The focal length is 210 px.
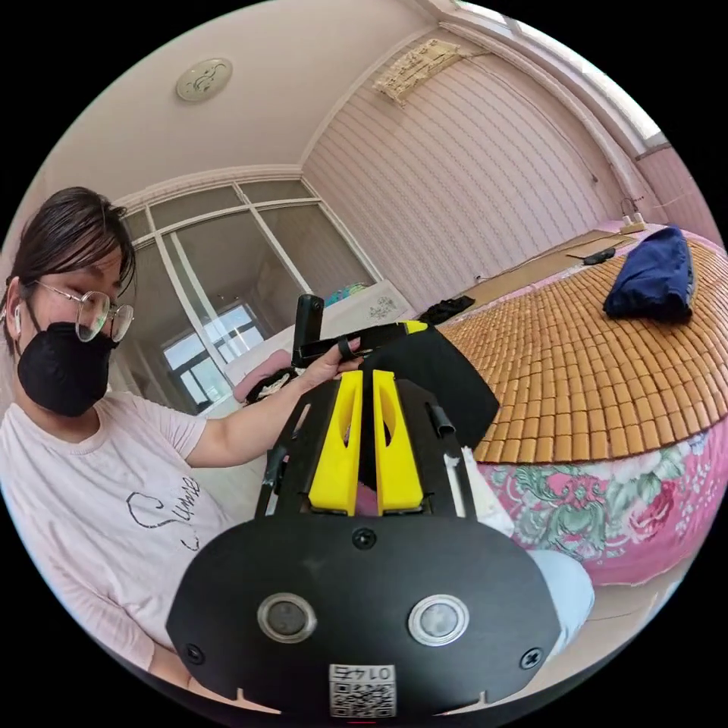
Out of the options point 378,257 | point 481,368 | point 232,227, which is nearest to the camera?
point 481,368

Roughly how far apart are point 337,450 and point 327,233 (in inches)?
97.27

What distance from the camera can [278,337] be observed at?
1415 mm

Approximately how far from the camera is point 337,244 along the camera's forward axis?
2.04m

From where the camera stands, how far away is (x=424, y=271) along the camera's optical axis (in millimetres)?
1955

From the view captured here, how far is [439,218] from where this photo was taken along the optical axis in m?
1.54

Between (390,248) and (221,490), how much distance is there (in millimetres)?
2608

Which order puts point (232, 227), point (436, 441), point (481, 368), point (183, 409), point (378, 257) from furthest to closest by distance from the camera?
point (378, 257) → point (232, 227) → point (183, 409) → point (481, 368) → point (436, 441)

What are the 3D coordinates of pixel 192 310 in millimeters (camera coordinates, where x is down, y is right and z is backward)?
(-425, -1213, -1153)

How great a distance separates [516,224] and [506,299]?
1.05 meters

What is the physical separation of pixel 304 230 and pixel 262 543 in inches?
95.18

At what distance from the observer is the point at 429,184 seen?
1.39 metres

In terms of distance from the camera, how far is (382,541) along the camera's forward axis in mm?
42

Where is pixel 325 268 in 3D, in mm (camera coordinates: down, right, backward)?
(-1037, -412, -1981)

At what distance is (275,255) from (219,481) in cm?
188.1

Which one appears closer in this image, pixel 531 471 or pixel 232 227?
pixel 531 471

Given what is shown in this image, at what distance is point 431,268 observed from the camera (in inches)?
74.63

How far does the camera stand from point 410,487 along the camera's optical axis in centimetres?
6.0

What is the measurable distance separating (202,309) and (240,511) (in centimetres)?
149.9

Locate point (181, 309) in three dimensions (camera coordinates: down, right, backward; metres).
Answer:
(-0.439, -1.311, -1.135)

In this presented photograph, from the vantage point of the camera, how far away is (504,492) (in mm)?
212

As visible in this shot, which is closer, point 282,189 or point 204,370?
point 204,370

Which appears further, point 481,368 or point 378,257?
point 378,257
